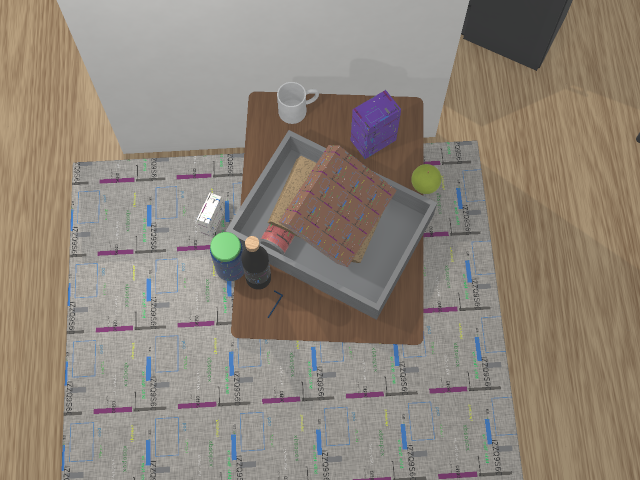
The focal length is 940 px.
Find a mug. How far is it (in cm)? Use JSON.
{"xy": [293, 102], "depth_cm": 238.6}
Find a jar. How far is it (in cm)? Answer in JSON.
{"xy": [227, 256], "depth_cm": 208.7}
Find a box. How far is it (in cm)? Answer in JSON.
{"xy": [375, 124], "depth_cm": 218.9}
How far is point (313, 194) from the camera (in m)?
2.077
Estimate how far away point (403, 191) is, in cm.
222.1
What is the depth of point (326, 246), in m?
2.104
